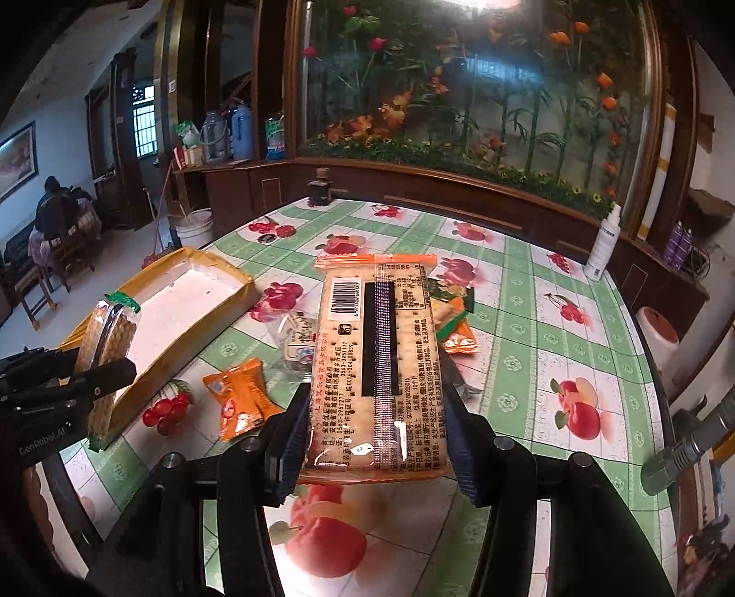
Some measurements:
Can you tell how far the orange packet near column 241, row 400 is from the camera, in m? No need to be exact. Approximately 0.22 m.
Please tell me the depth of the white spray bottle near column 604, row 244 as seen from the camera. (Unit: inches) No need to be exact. Looks like 16 in.
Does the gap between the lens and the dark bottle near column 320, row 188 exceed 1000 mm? No
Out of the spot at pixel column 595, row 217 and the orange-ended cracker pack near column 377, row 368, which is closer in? Closer: the orange-ended cracker pack near column 377, row 368
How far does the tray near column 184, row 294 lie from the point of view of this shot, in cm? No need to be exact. Estimated at 36 cm.
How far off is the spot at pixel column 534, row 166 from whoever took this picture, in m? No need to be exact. The spot at pixel column 534, row 166 sits about 1.00 m away.
